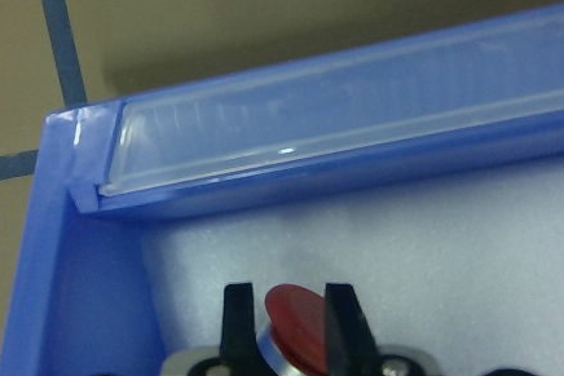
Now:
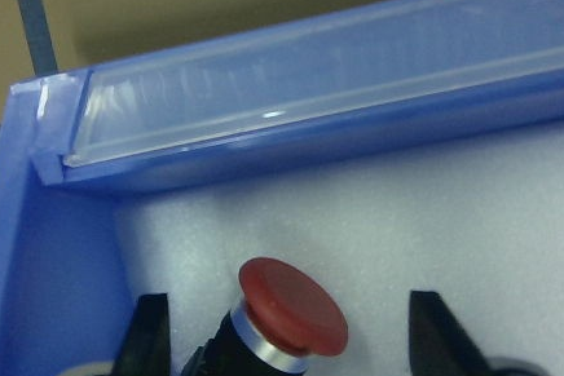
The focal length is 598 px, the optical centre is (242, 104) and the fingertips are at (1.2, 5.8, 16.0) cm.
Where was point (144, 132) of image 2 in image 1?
[175, 163]
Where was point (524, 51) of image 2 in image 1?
[542, 88]
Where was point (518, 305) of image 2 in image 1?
[535, 333]
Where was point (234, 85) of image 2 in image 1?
[263, 119]
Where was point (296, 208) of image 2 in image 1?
[319, 236]
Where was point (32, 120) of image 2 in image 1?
[68, 150]
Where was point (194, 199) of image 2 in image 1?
[220, 227]
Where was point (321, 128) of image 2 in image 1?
[346, 161]
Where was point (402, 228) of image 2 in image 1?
[422, 257]
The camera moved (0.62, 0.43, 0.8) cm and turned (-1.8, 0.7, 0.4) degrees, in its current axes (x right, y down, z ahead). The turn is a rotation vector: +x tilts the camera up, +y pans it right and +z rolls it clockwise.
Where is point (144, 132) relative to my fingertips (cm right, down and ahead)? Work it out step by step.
Same point in image 1: (175, 163)
Lens distortion: small
Corrected for the turn = (175, 163) rotated by (1.8, -0.7, -0.4) degrees = (168, 145)
Disparity in x = 168 - 144 = 24 px
Pixels from centre = 168 - 242 = -74 px
Depth = (focal length * move right - pixels from centre * move ahead) / disparity = (598 * 0.62 - (-74) * 0.8) / 24 = (370.76 - (-59.2)) / 24 = 429.96 / 24 = 17.9 cm
Right of the camera = (x - centre x) * depth / focal length = (144 - 242) * 17.9 / 598 = -2.9 cm
Down from the camera = (y - centre y) * depth / focal length = (132 - 104) * 17.9 / 598 = 0.8 cm
Offset = (right, down, depth) - fingertips = (-2.9, 0.8, 17.9) - (1.2, 5.8, 16.0) = (-4.1, -5.0, 1.9) cm
Between the fingers? no
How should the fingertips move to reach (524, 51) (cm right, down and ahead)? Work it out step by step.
Same point in image 1: (542, 88)
Lens distortion: small, but there's too little parallax to triangulate reliably
Depth: about 15.5 cm
Right of the camera = (x - centre x) * depth / focal length = (524 - 242) * 15.5 / 598 = 7.3 cm
Down from the camera = (y - centre y) * depth / focal length = (51 - 104) * 15.5 / 598 = -1.4 cm
Offset = (right, down, depth) - fingertips = (7.3, -1.4, 15.5) - (1.2, 5.8, 16.0) = (6.1, -7.2, -0.5) cm
Between the fingers? no
